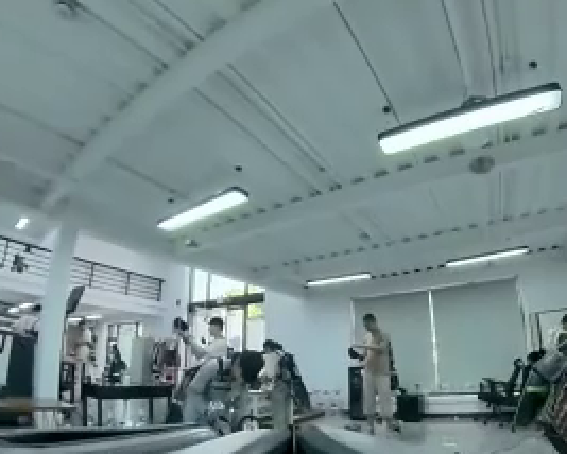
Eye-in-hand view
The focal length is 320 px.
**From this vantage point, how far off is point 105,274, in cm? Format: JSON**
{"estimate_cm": 516}

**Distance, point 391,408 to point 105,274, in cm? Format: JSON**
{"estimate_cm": 522}

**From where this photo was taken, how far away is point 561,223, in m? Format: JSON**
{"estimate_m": 3.43}

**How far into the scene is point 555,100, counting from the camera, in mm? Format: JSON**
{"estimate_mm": 1533}

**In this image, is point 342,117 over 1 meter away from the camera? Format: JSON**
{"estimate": true}

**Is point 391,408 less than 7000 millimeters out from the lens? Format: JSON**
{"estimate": true}

